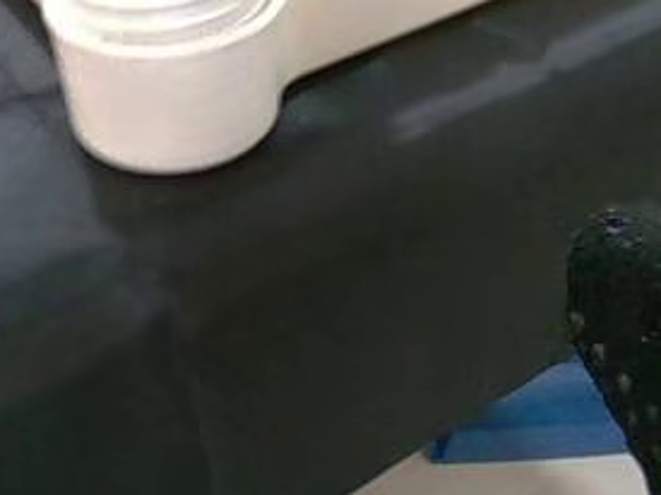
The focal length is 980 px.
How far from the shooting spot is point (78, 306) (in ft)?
0.583

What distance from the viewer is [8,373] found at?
0.171m

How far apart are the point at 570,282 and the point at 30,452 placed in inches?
4.47

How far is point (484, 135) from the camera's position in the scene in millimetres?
219

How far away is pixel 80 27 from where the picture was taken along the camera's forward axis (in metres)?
0.192

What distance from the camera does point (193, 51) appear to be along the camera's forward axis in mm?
187

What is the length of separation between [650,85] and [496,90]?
0.042m

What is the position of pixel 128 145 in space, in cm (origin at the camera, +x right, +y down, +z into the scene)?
(-4.3, -2.2, 20.0)

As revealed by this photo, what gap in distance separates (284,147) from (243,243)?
0.028m

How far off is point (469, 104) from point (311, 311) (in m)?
0.060

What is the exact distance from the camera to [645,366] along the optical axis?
9.0 centimetres

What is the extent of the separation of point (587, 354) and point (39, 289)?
111 millimetres

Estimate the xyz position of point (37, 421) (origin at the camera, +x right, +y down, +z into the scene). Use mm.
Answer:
(-53, 32, 174)

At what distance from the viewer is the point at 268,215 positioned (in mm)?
197

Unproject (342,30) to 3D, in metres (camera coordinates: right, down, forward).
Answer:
(0.003, -0.052, 0.228)

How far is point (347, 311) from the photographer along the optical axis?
0.696 feet

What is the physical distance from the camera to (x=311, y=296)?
8.06 inches

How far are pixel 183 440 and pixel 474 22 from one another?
4.97 inches
